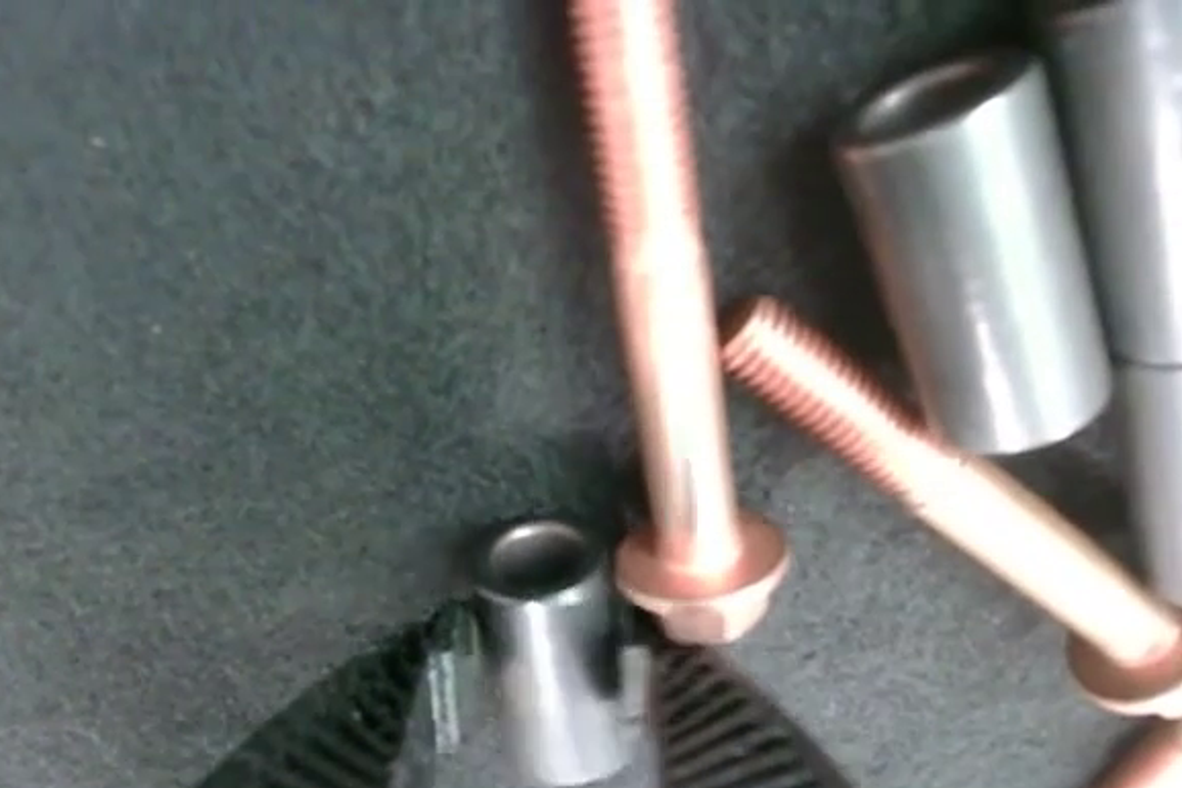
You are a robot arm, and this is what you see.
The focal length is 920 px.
1. Suppose something hits the spare sleeve located at <964, 258> on the side opposite the long copper bolt located at <661, 308>. Does the spare sleeve located at <964, 258> move right or left in the image? Return JSON.
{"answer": "left"}
2. Suppose the picture is reflected across a vertical line. Would the short sleeve located at <553, 658> then sit to the right or left of the spare sleeve located at <964, 258>? Return JSON.
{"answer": "right"}
